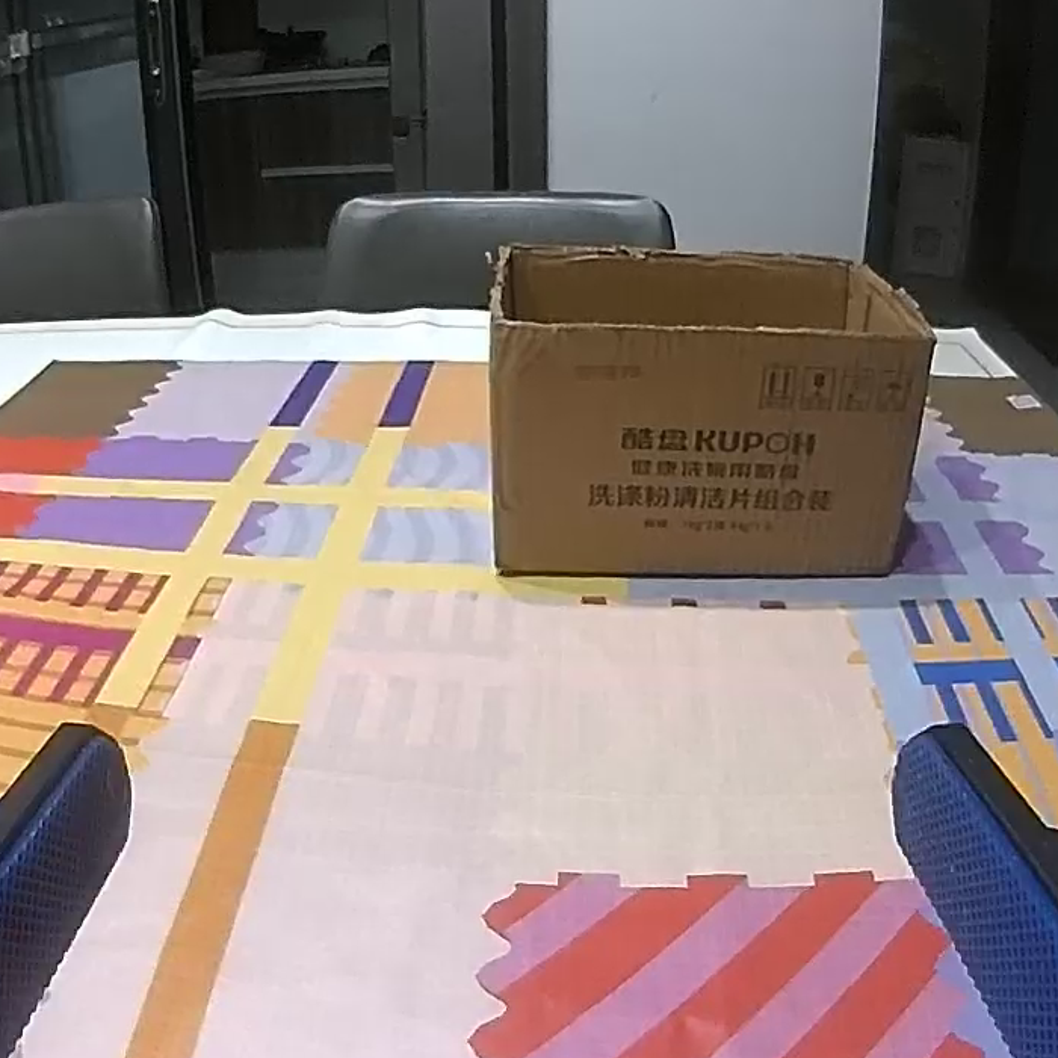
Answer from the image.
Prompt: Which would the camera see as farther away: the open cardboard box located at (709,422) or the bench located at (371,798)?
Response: Between the bench located at (371,798) and the open cardboard box located at (709,422), the one that lies farther from the camera is the open cardboard box.

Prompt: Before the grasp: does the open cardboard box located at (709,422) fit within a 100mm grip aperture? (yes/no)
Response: No.

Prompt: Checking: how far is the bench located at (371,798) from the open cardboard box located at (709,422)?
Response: The direct distance between the bench located at (371,798) and the open cardboard box located at (709,422) works out to 249mm.

